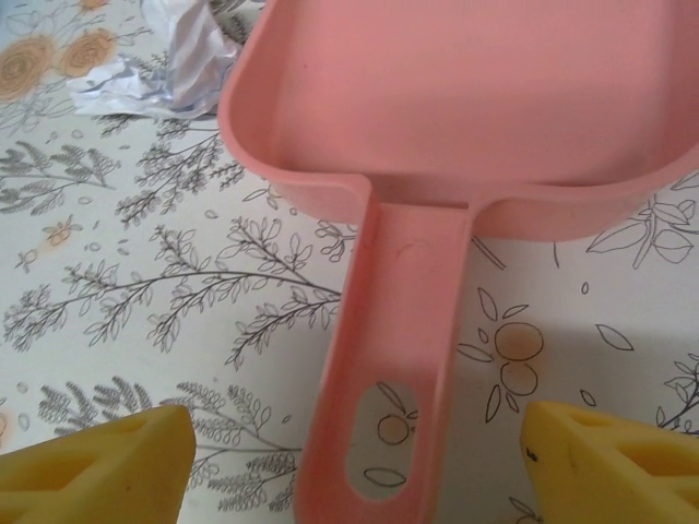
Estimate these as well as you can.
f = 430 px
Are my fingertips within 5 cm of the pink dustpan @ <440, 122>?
No.
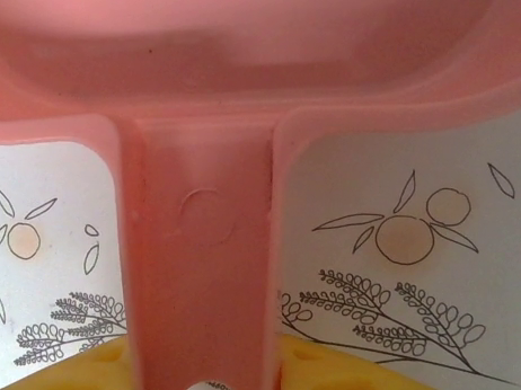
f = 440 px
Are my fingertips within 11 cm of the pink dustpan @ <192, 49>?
Yes.
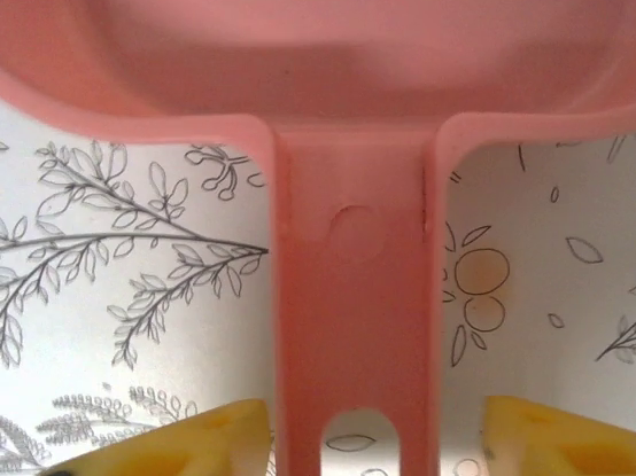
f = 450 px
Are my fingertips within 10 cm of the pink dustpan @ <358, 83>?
Yes.
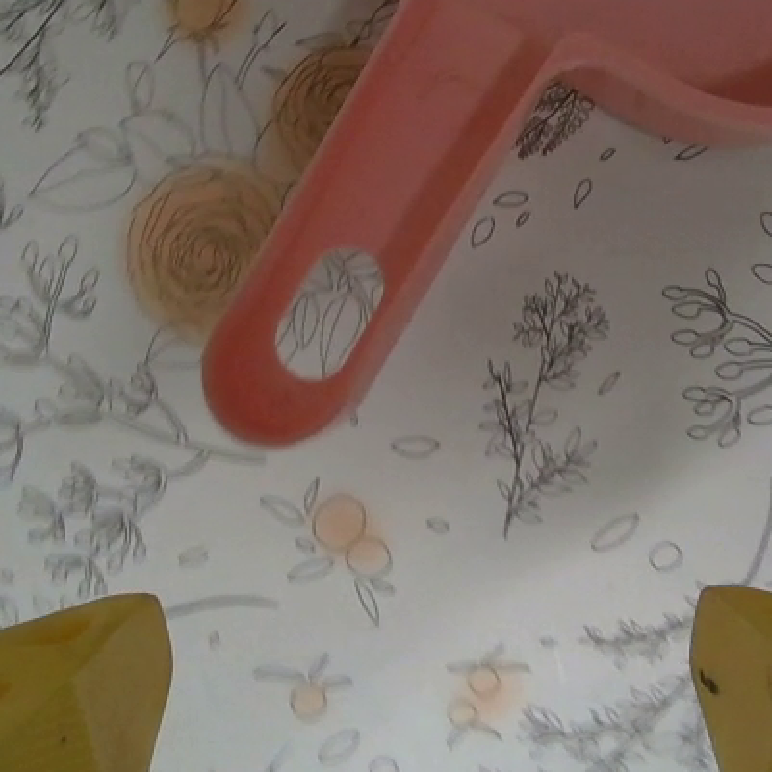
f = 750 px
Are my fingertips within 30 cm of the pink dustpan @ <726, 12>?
Yes.
